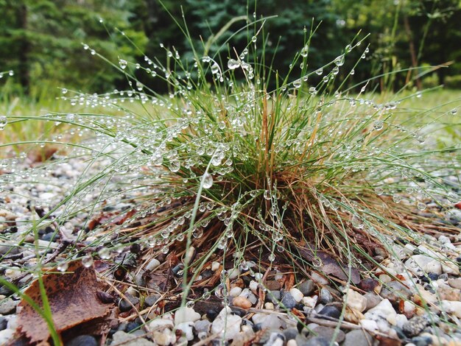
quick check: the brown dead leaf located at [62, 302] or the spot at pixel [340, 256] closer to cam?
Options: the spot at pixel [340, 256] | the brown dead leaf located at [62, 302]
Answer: the brown dead leaf located at [62, 302]
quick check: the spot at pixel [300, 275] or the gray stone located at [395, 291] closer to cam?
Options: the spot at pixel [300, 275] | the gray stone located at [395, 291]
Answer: the gray stone located at [395, 291]
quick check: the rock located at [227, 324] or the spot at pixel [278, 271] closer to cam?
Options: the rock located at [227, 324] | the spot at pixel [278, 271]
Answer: the rock located at [227, 324]
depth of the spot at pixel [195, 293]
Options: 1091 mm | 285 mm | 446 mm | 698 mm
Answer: 285 mm
